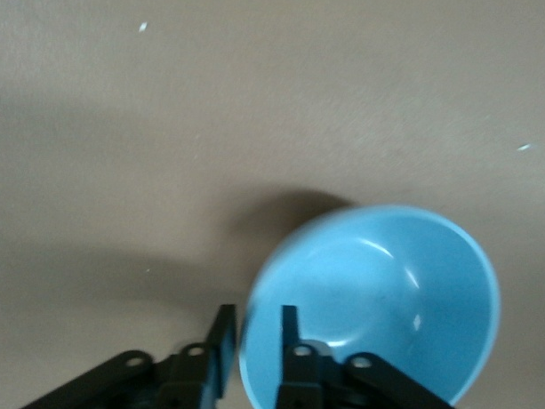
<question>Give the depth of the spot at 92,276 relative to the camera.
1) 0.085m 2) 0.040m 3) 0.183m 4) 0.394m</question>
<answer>3</answer>
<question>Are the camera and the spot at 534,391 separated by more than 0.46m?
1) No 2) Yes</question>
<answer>1</answer>
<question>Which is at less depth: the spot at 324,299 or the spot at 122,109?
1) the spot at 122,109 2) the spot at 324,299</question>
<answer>1</answer>
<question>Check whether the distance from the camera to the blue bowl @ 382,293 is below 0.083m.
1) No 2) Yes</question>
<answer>1</answer>
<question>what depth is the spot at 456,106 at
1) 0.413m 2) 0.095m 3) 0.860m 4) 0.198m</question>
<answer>4</answer>
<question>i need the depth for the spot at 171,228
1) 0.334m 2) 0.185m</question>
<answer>2</answer>
